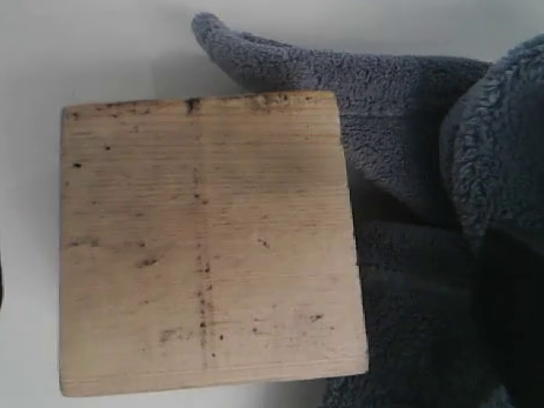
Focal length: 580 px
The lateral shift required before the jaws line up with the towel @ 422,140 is 66 millimeters to the right.
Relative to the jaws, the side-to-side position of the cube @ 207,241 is 7 millimeters to the left.
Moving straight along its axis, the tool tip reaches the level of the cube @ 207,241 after 34 millimeters.
